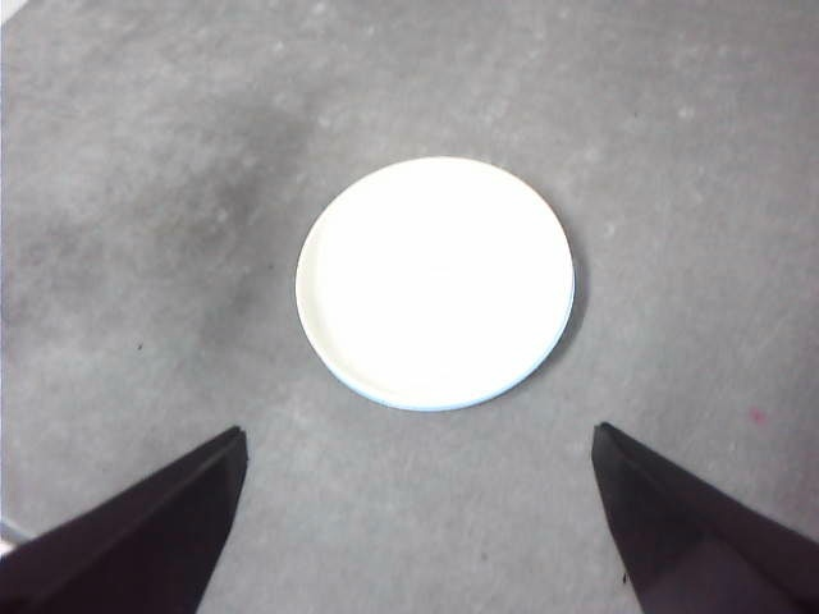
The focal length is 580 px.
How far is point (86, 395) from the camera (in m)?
0.452
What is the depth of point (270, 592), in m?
0.362
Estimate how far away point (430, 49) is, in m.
0.586
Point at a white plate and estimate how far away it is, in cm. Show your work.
Pixel: (437, 274)
Edges: (296, 283), (572, 283)
Size in the image = 572 - 296 = 276 px
Real size ≈ 21.1 cm
Distance from the camera = focal length × real size / size in the image = 580 × 21.1 / 276 = 44.3 cm
